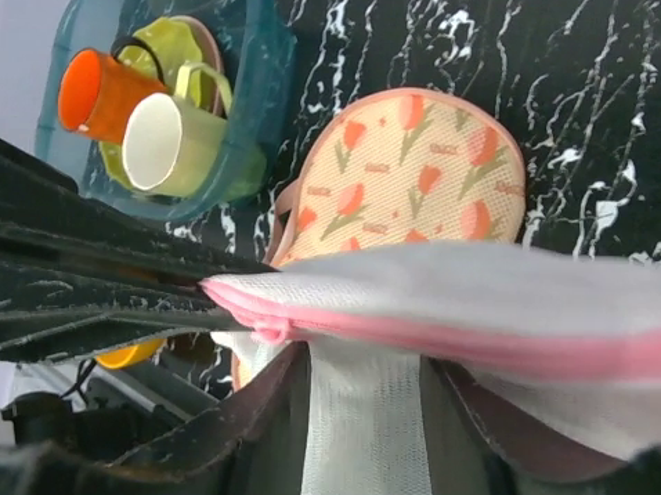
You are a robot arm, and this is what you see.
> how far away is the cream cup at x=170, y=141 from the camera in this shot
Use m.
~0.462 m
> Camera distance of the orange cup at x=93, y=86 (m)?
~0.573 m
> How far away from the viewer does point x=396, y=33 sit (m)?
~0.474 m
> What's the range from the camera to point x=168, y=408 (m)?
~0.594 m
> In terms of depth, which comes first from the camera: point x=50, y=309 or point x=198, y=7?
point x=50, y=309
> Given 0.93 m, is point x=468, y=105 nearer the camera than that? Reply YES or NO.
YES
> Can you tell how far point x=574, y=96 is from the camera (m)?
~0.370 m
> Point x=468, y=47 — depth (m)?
~0.428 m
